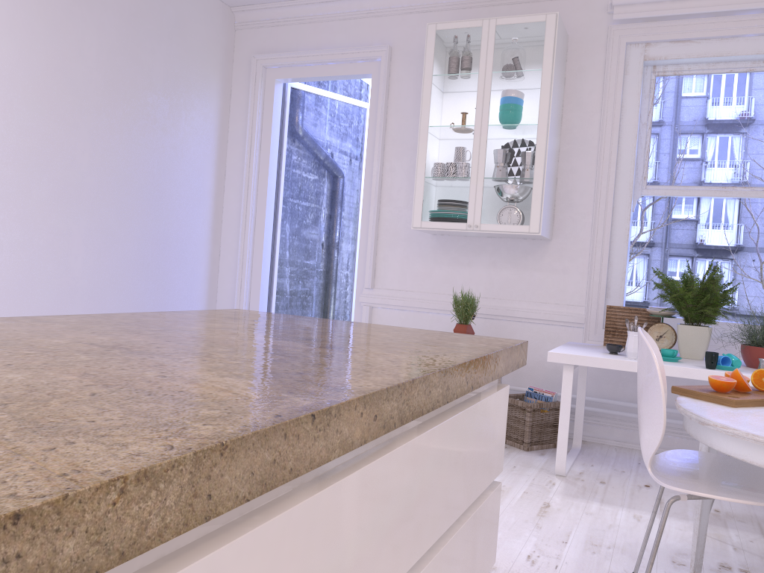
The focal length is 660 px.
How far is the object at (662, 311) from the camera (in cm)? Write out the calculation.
Endpoints: (646, 310), (677, 312)
Real size ≈ 17.2 cm
Size in pixels = √((677 − 646)² + (312 − 310)²) = 31 px
Depth = focal length × real size / size in pixels = 660 × 17.2 / 31 = 366.2 cm
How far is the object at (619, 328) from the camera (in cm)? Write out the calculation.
Endpoints: (605, 320), (660, 321)
Real size ≈ 31.3 cm
Size in pixels = √((660 − 605)² + (321 − 320)²) = 55 px
Depth = focal length × real size / size in pixels = 660 × 31.3 / 55 = 375.6 cm
